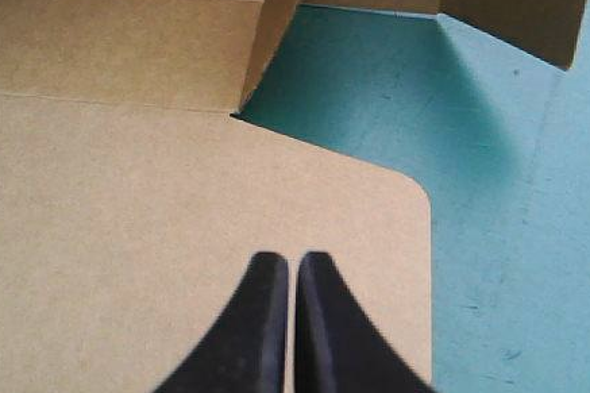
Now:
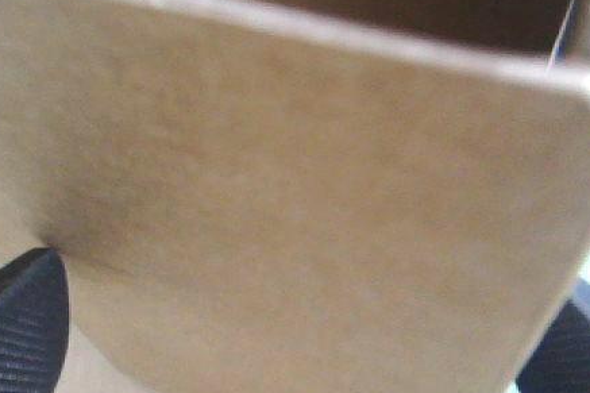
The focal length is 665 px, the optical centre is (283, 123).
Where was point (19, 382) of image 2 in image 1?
on the gripper
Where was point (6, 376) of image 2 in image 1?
on the gripper
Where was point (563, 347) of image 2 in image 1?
on the gripper
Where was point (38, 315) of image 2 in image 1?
on the gripper
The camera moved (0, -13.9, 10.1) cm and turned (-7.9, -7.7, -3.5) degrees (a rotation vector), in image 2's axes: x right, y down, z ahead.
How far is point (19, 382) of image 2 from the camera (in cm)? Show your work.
Same point in image 1: it moves with the camera, so can't triangulate
Estimated depth ≈ 10.2 cm
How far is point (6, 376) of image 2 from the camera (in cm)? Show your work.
Same point in image 1: it moves with the camera, so can't triangulate
Estimated depth ≈ 9.8 cm
